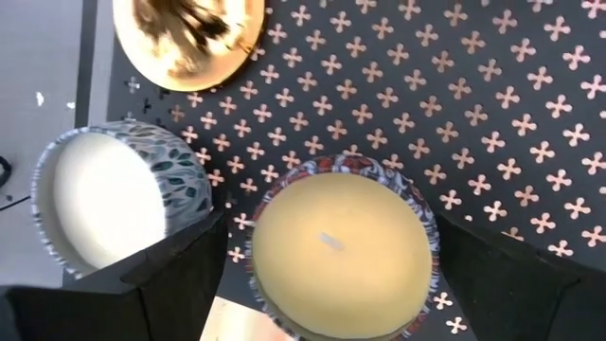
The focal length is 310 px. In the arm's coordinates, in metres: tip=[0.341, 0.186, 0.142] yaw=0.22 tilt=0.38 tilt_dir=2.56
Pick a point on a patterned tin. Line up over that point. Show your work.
Patterned tin: at (330, 251)
Going straight down, the gripper lands at: (333, 227)
Offset right in the image ~ 0.002 m
Offset up in the image ~ -0.004 m
Image right, in the arm's axes = (cos(yaw), sin(yaw)) = (cos(0.22), sin(0.22)) = (0.976, 0.218)
Image up, in the arm's axes = (-sin(yaw), cos(yaw)) = (-0.218, 0.976)
Move = offset right * image right + offset up * image up = 0.002 * (0.976, 0.218) + (-0.004) * (-0.218, 0.976) = (0.003, -0.003) m
Goal = tip + move = (0.341, 0.186) + (0.003, -0.003) = (0.344, 0.183) m
Length of the move = sqrt(0.003**2 + (-0.003)**2) = 0.004 m
Lined up already (within 0.02 m)? 0.004 < 0.02, so yes
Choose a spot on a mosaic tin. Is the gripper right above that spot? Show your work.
Mosaic tin: at (95, 193)
Going straight down, the gripper lands at: (333, 227)
Offset right in the image ~ -0.086 m
Offset up in the image ~ 0.011 m
Image right, in the arm's axes = (cos(yaw), sin(yaw)) = (cos(0.22), sin(0.22)) = (0.976, 0.218)
Image up, in the arm's axes = (-sin(yaw), cos(yaw)) = (-0.218, 0.976)
Move = offset right * image right + offset up * image up = -0.086 * (0.976, 0.218) + 0.011 * (-0.218, 0.976) = (-0.086, -0.008) m
Goal = tip + move = (0.341, 0.186) + (-0.086, -0.008) = (0.255, 0.178) m
Length of the move = sqrt((-0.086)**2 + (-0.008)**2) = 0.086 m
Lined up (within 0.02 m)? 0.086 >= 0.02, so no
